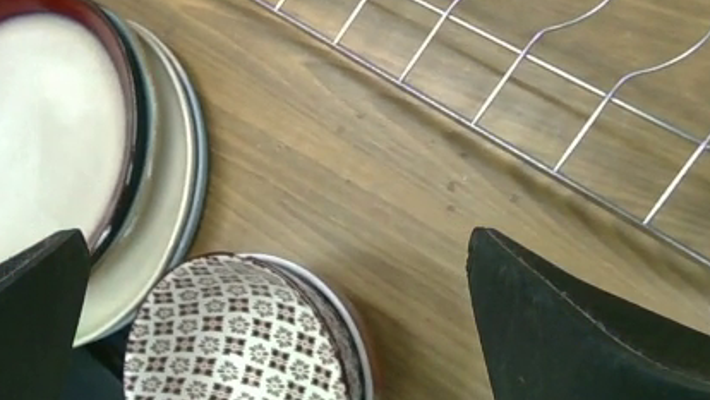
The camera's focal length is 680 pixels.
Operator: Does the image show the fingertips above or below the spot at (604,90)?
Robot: In the image, the fingertips are below the spot at (604,90).
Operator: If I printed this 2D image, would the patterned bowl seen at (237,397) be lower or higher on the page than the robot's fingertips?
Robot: The patterned bowl seen at (237,397) is lower in the 2D image.
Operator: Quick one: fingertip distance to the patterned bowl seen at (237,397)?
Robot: About 20.1 cm from the patterned bowl seen at (237,397).
